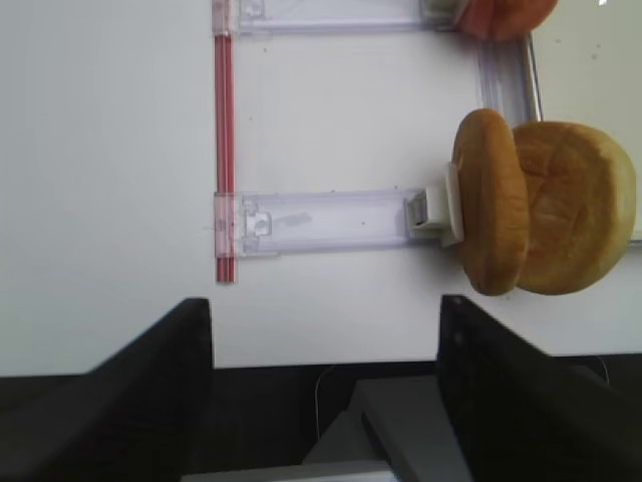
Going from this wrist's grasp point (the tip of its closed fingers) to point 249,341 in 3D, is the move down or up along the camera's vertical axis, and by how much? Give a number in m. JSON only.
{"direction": "down", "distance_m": 0.043}

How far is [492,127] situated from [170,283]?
19.3cm

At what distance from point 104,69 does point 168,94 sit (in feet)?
0.14

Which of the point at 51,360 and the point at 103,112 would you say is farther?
the point at 103,112

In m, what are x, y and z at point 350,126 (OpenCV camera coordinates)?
(0.018, -0.057, 0.305)

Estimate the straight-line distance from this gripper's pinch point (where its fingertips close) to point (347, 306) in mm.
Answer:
168

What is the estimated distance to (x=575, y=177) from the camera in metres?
0.23

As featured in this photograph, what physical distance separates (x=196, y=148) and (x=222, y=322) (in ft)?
0.35

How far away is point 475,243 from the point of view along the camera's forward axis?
0.23m

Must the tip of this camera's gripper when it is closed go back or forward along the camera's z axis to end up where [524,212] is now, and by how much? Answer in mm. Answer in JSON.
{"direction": "forward", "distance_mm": 80}

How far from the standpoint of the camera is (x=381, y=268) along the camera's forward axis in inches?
11.46

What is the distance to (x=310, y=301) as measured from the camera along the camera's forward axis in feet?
0.94

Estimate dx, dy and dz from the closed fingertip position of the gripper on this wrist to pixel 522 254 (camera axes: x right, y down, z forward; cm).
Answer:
(8.3, -1.3, 8.6)

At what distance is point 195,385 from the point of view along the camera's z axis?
105mm

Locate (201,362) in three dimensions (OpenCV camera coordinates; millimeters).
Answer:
(-27, 32, 110)

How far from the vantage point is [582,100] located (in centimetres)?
31.2

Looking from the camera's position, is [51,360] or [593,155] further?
[51,360]

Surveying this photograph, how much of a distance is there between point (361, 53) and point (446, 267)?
0.14 metres

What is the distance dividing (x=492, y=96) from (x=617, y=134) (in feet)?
0.27

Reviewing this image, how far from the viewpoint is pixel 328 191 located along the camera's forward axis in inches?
11.70

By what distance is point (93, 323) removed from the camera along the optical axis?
28.0cm

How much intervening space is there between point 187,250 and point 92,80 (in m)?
0.12

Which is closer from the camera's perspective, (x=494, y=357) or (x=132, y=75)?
(x=494, y=357)

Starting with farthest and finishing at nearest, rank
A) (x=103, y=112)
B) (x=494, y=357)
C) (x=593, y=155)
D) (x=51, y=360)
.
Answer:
(x=103, y=112), (x=51, y=360), (x=593, y=155), (x=494, y=357)

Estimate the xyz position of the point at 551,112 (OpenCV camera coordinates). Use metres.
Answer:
(0.144, -0.066, 0.310)

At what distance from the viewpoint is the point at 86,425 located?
0.07 meters

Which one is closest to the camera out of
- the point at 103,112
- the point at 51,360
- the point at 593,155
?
the point at 593,155
